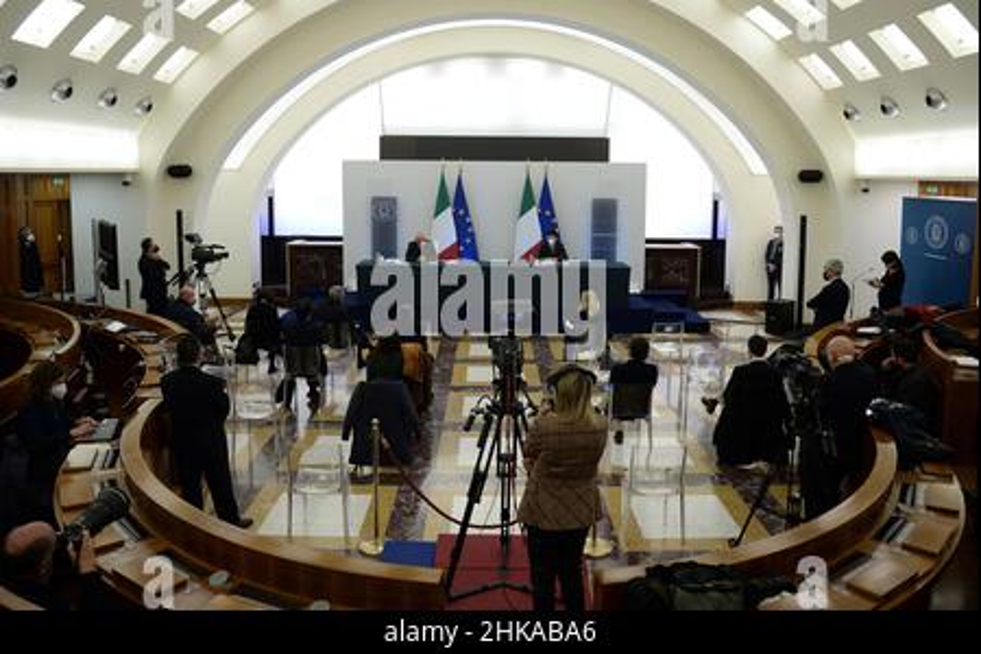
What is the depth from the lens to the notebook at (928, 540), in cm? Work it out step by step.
Edge pixels: (907, 530), (948, 542)
True span across the line of sight ≈ 20.1 cm
Apparent span = √((948 - 907)² + (542 - 530)²) = 43 px
Focal length ≈ 1000 px
Distance = focal length × true span / apparent span = 1000 × 20.1 / 43 = 467.4 cm
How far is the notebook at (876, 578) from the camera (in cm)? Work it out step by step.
Edge pixels: (856, 592), (906, 562)
True span across the line of sight ≈ 24.7 cm
Apparent span = √((906 - 856)² + (592 - 562)²) = 58 px
Distance = focal length × true span / apparent span = 1000 × 24.7 / 58 = 425.9 cm
